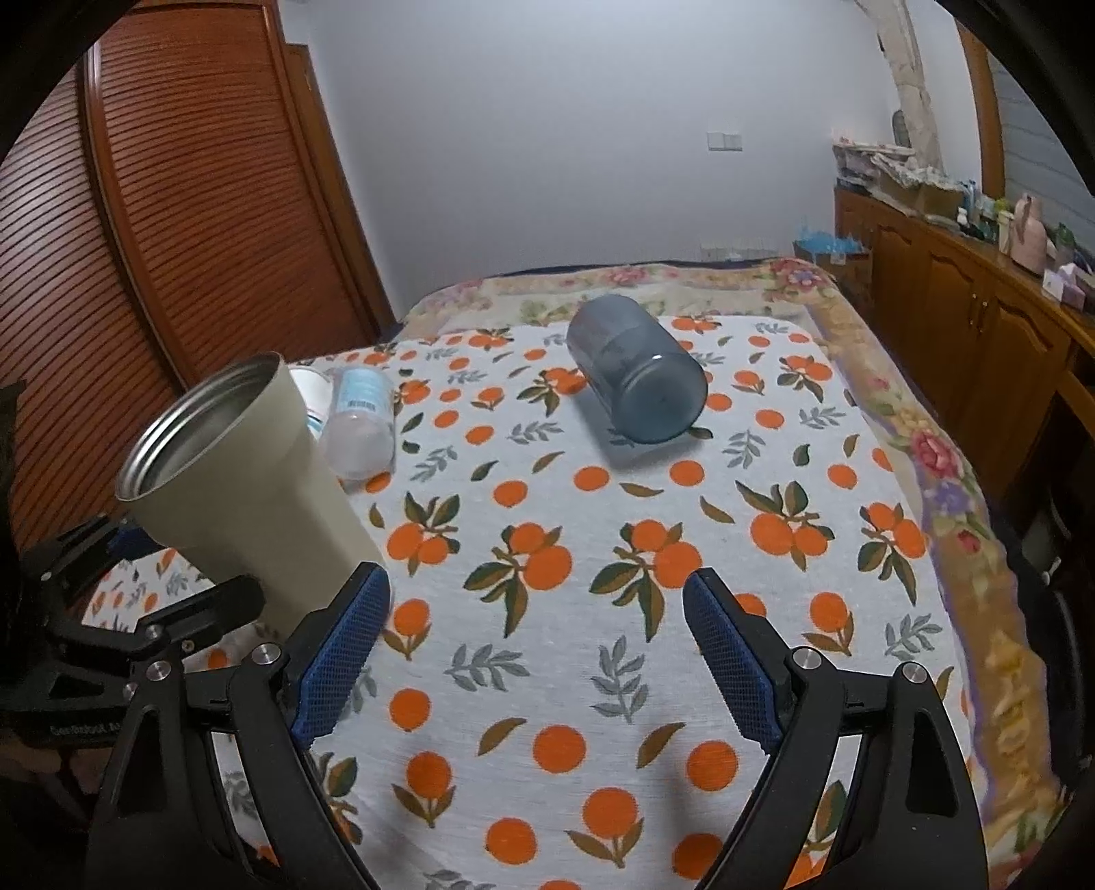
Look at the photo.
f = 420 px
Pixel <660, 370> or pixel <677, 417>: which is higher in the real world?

Pixel <660, 370>

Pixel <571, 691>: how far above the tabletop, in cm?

Roughly 0.0 cm

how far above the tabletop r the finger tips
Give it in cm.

Roughly 6.7 cm

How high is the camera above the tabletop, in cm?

Roughly 17.9 cm

